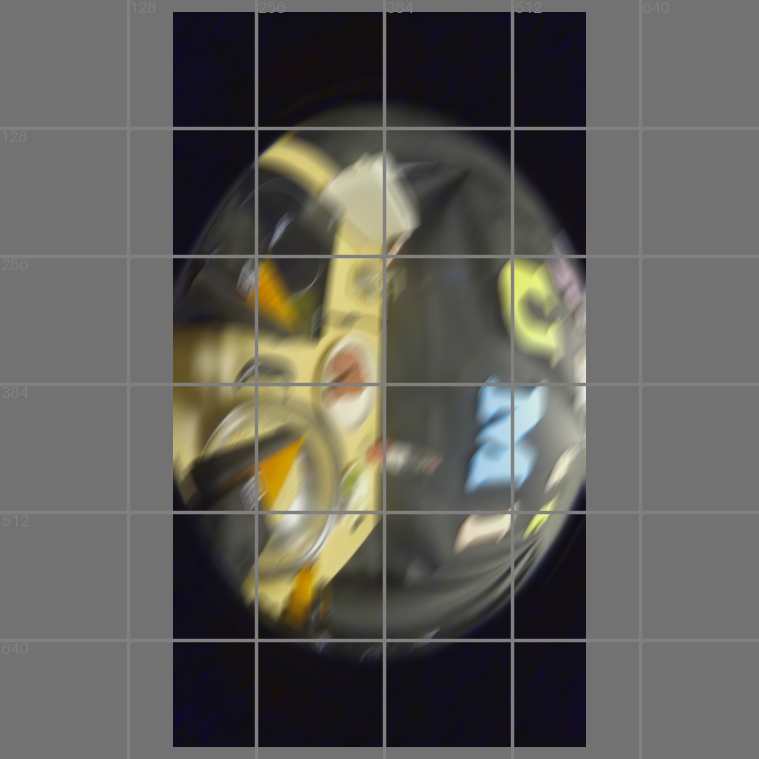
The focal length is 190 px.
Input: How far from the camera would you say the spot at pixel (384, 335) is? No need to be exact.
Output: 23 inches.
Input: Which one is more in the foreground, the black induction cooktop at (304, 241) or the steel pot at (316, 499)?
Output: The black induction cooktop is closest.
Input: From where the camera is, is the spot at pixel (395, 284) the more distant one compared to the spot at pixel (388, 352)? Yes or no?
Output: no
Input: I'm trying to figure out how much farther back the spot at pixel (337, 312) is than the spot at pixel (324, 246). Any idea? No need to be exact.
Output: Close to 5 inches.
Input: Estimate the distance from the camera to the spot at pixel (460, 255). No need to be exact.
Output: It's about 17 inches away.
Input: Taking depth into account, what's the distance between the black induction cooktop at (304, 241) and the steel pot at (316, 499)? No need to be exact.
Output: approx 17 inches
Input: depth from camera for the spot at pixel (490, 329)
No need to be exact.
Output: 17 inches.
